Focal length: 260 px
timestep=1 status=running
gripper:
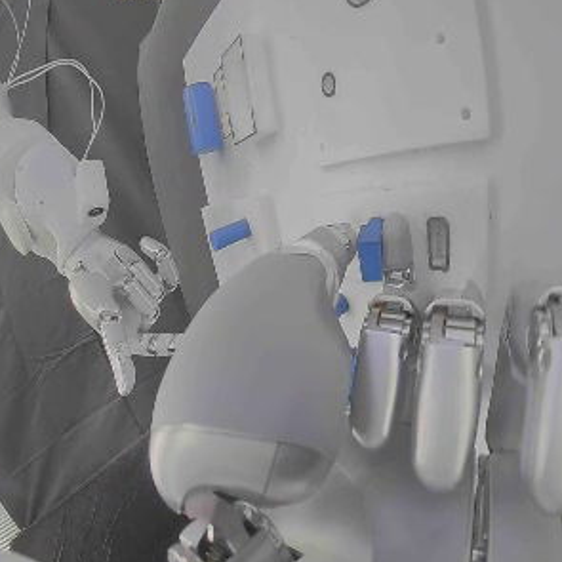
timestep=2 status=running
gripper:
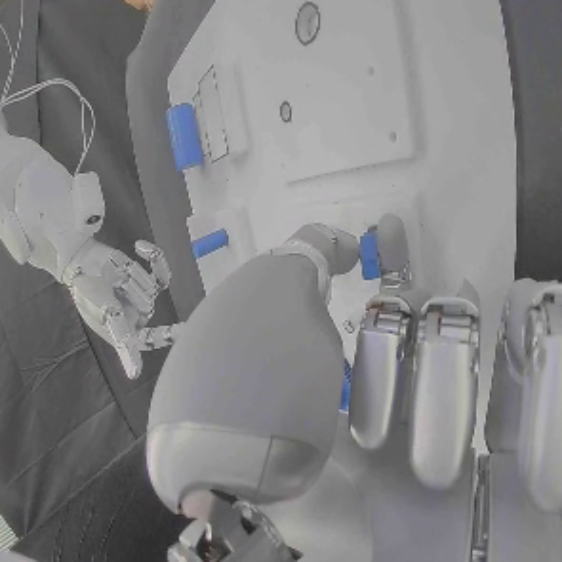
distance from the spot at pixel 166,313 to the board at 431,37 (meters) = 1.426
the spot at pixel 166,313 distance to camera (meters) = 1.323
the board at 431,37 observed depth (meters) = 0.089
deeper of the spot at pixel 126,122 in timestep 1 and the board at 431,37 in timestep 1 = spot at pixel 126,122 in timestep 1
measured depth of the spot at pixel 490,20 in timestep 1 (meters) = 0.064
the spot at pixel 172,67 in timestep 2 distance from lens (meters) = 0.339
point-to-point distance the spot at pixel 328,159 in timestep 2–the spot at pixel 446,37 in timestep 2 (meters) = 0.089
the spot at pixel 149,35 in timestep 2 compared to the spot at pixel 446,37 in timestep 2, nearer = spot at pixel 446,37 in timestep 2
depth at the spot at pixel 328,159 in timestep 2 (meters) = 0.153
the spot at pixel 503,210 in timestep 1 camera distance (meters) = 0.089
